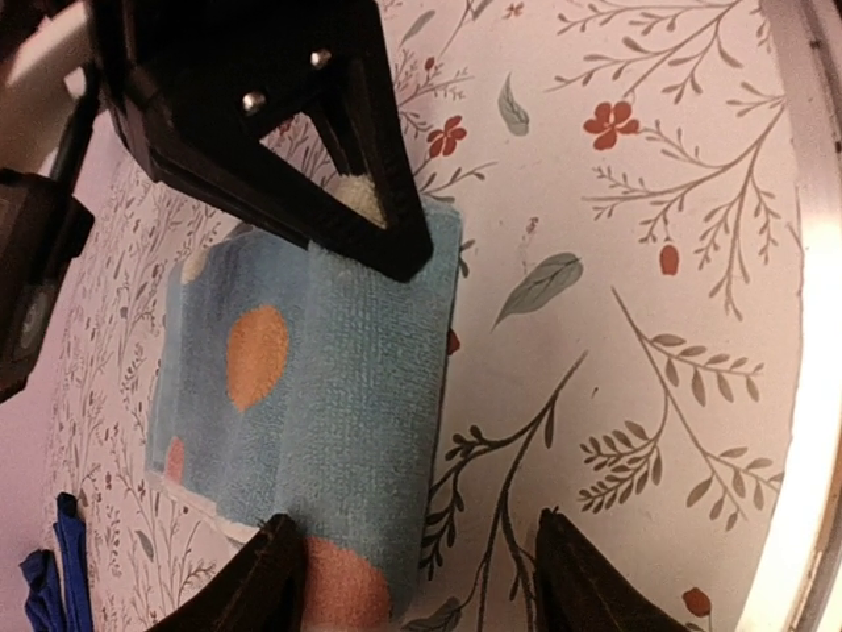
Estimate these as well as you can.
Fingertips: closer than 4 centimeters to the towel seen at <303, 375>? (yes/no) no
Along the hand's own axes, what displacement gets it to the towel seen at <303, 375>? 3.1 centimeters left, then 2.1 centimeters up, then 3.5 centimeters forward
